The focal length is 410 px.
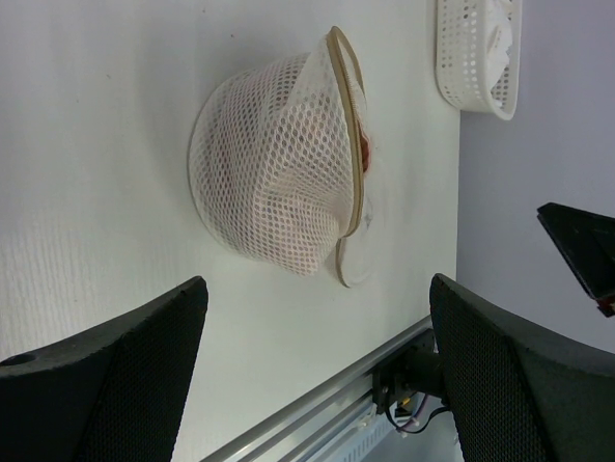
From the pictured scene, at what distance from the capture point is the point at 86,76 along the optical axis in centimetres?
24.7

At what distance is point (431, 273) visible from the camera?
700mm

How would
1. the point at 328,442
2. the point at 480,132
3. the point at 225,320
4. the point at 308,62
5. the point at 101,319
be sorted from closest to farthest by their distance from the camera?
the point at 308,62 < the point at 101,319 < the point at 225,320 < the point at 328,442 < the point at 480,132

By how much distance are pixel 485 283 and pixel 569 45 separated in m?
0.472

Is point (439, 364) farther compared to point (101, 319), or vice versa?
point (439, 364)

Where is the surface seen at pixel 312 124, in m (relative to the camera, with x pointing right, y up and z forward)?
(0.003, 0.063, 0.239)

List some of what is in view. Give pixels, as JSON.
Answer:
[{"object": "whitish mesh pod", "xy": [283, 168]}]

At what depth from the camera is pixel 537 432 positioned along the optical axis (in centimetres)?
7.3

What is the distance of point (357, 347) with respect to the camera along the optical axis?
20.33 inches

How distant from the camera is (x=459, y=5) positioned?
608 mm

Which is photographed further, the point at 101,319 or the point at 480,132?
the point at 480,132

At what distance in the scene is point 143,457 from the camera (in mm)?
98

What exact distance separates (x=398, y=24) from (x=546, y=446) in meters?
0.582

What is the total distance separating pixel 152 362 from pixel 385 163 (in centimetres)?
48.0

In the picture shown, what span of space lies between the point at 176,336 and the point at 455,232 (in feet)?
2.442

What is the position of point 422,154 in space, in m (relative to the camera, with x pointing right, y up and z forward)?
(0.183, 0.122, 0.639)

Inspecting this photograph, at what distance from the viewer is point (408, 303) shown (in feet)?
2.073

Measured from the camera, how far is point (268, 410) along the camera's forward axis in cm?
39.2
